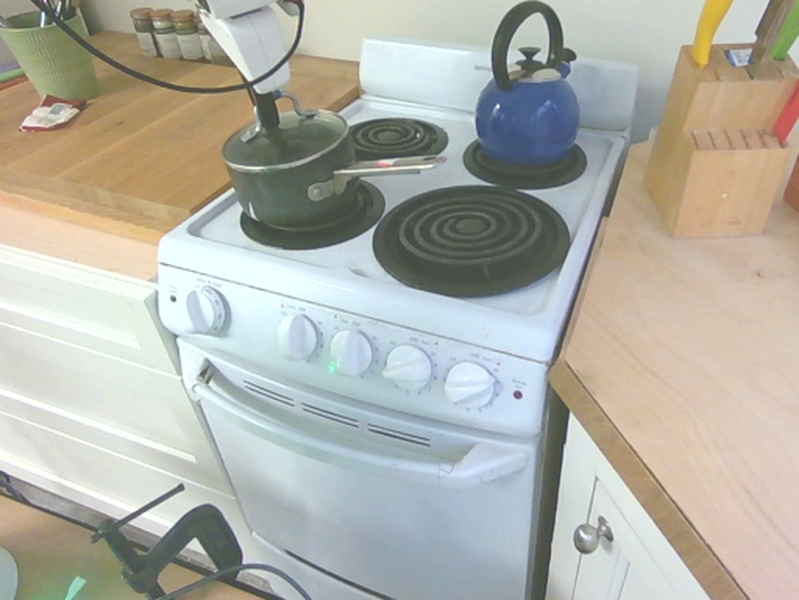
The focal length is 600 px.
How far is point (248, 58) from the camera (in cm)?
57.1
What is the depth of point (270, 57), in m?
0.581
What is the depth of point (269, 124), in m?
0.722
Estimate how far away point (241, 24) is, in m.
0.559
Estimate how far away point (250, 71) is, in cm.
57.7
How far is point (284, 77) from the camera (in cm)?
59.9
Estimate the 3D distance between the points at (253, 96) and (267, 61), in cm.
11.3
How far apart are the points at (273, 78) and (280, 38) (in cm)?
4.0
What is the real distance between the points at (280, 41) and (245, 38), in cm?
3.2
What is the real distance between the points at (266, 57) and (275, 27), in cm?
2.9
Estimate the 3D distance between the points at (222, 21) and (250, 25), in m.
0.025
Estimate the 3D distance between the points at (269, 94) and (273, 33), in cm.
13.1
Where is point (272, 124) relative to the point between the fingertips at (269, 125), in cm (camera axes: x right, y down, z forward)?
0.6, -0.1, -0.8
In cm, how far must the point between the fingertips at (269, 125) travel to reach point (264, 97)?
4.9
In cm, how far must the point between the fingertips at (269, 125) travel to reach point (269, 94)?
5.1
